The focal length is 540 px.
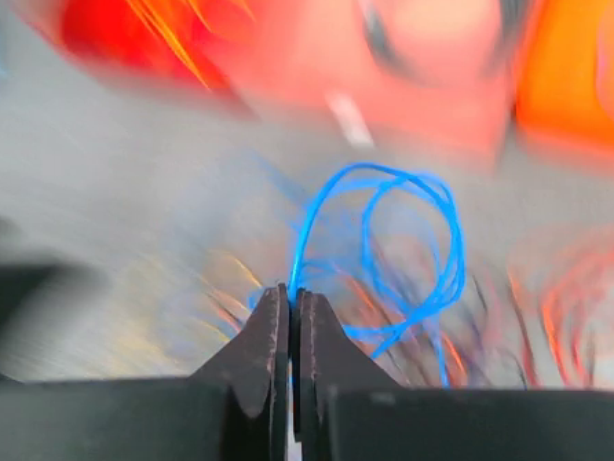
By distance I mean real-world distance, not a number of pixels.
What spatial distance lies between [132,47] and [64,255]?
0.197 m

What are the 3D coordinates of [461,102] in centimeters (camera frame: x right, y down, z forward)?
(11.1, -9.1, 38.6)

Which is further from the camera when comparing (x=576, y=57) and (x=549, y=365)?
(x=576, y=57)

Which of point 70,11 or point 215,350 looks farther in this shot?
point 70,11

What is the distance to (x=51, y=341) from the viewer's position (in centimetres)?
46.5

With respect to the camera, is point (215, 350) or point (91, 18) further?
point (91, 18)

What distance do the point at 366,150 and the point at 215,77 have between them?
149 millimetres

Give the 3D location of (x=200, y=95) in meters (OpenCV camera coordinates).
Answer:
(-0.091, -0.115, 0.461)

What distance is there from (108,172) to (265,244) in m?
0.168

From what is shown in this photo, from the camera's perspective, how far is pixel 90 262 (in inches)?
18.39

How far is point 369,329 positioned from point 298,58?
0.722ft

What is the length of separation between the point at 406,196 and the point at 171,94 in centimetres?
22.7

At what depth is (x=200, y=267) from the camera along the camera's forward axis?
0.432 metres

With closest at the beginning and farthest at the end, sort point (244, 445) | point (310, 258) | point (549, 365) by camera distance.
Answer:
point (244, 445), point (549, 365), point (310, 258)

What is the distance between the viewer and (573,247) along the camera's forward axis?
1.142 ft

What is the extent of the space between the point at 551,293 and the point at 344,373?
302 millimetres

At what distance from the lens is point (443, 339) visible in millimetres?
361

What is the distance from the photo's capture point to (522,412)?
3.3cm

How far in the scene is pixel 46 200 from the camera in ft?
1.624

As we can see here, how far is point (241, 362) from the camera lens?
0.301ft

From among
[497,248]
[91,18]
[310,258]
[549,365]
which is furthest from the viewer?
[91,18]

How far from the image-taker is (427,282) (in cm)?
37.3

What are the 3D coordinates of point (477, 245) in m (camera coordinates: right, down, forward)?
(0.116, 0.010, 0.367)
